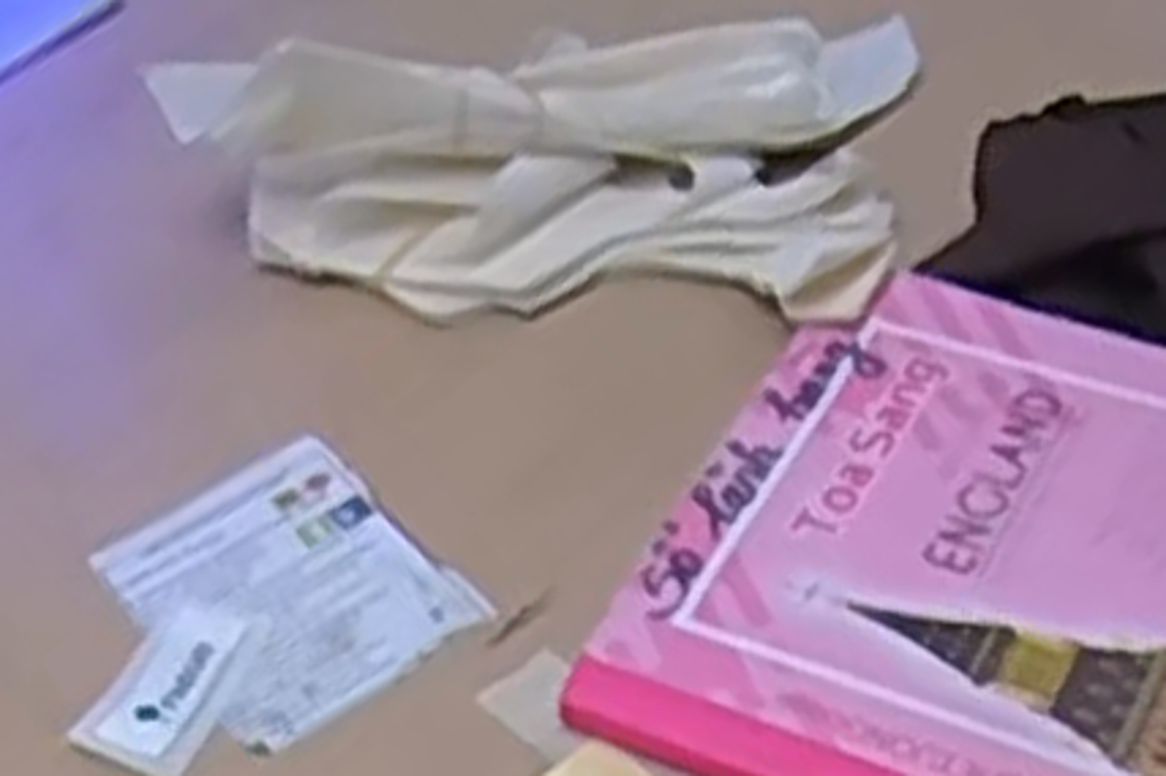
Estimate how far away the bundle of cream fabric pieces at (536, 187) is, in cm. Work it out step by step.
Edges: (147, 89), (910, 89)
Real size ≈ 23.2 cm
Size in the image = 910 − 147 = 763 px
Focal length ≈ 2100 px
Distance from the camera = focal length × real size / size in the image = 2100 × 23.2 / 763 = 63.9 cm
